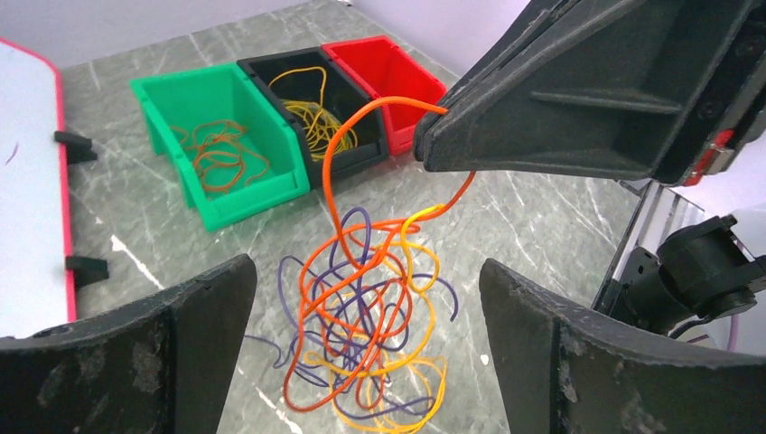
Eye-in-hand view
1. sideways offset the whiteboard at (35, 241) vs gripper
left: 11.2 inches
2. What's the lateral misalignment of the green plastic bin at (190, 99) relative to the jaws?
left: 8.8 inches
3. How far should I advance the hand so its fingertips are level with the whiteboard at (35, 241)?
4.2 inches
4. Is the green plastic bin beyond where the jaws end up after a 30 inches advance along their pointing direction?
no
